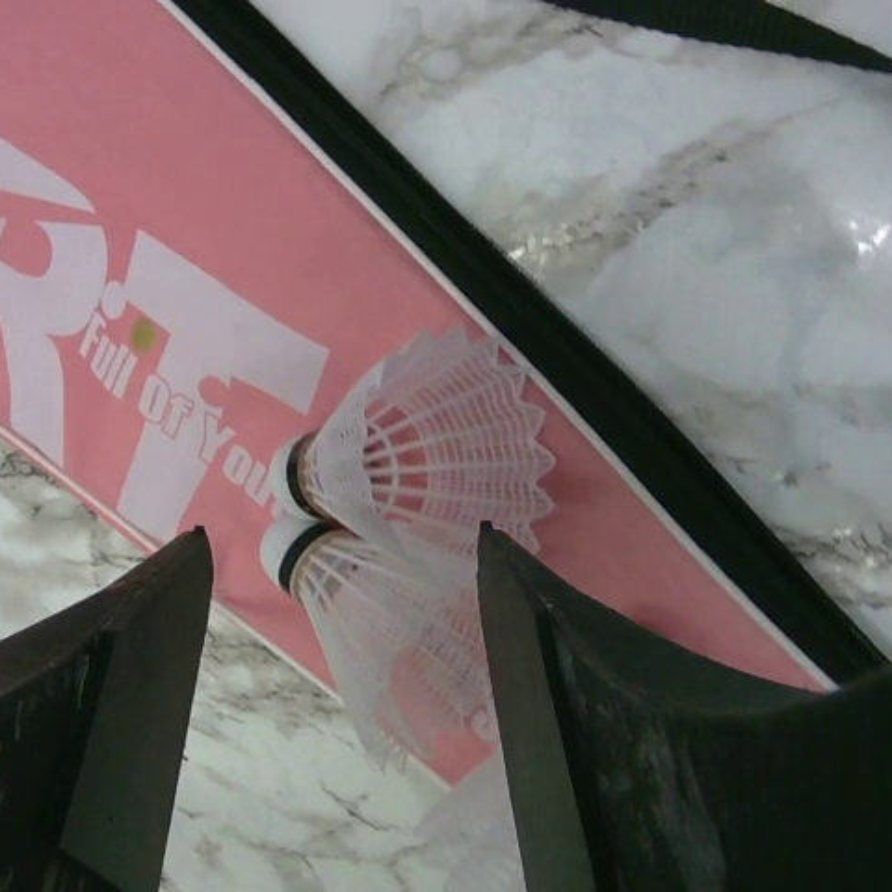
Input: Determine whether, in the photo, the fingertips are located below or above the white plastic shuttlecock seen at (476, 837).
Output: above
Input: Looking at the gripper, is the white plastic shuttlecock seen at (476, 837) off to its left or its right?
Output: right
